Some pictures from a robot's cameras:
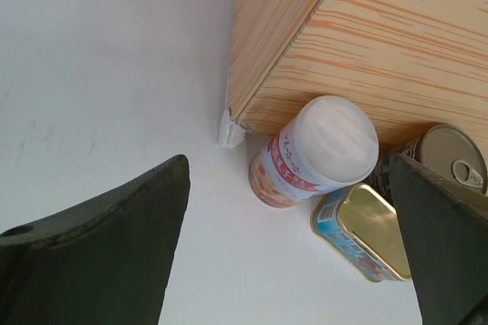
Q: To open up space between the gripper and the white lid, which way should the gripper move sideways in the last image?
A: left
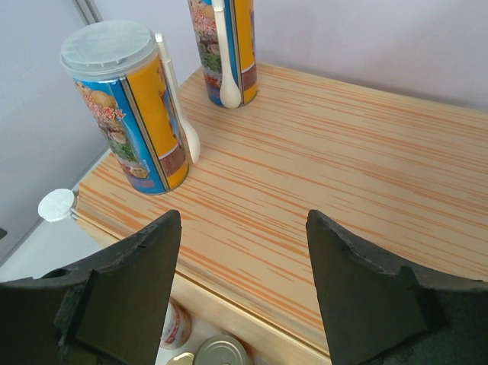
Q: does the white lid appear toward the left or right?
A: left
